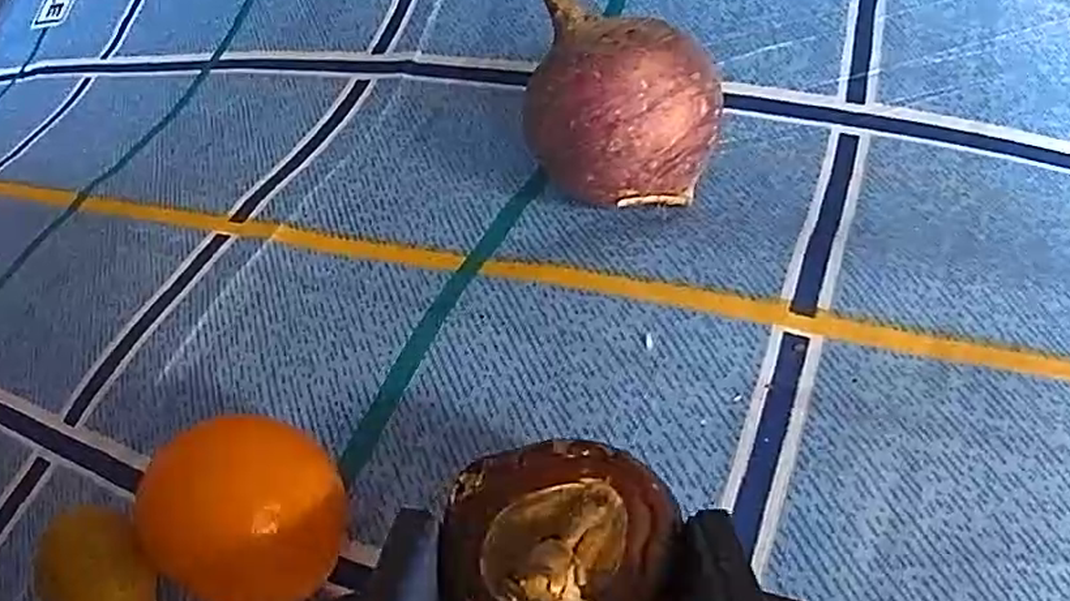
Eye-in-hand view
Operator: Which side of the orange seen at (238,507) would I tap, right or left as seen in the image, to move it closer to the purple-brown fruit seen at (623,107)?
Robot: left
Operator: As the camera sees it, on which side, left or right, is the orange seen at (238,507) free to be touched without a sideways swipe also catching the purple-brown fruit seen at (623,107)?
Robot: left
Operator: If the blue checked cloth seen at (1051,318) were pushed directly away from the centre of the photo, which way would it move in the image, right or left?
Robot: right
